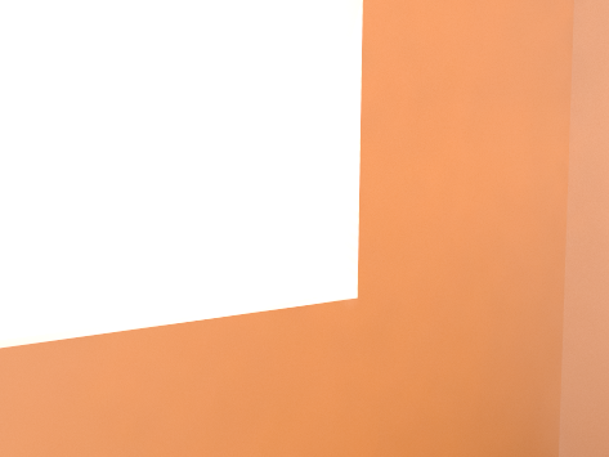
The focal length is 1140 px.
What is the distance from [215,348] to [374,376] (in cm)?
69

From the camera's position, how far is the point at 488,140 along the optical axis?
4209 millimetres

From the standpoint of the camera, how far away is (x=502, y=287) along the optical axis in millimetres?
4338

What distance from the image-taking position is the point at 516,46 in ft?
14.0

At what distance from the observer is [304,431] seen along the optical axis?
12.3ft

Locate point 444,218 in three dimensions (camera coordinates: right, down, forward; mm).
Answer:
(507, -37, 4094)

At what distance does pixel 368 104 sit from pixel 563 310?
54.1 inches

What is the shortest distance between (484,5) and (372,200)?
88 cm

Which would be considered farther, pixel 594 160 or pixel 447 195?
pixel 594 160

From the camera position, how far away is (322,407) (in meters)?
3.80

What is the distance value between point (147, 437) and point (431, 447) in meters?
1.23

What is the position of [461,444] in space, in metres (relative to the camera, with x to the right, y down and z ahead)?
(0.59, 0.81, 4.27)

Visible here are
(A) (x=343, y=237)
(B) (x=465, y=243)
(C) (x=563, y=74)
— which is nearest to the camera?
(A) (x=343, y=237)

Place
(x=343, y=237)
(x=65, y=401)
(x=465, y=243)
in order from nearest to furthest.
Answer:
(x=65, y=401) < (x=343, y=237) < (x=465, y=243)

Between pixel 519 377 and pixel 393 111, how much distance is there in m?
1.26

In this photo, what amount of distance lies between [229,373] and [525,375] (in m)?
1.46

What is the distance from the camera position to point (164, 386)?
3.39 meters

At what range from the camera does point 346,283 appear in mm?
3889

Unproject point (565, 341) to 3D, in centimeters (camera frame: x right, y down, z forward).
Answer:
(106, 46, 460)

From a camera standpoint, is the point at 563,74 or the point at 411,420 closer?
the point at 411,420

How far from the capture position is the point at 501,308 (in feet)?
14.3

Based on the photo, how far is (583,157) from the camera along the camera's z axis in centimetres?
447
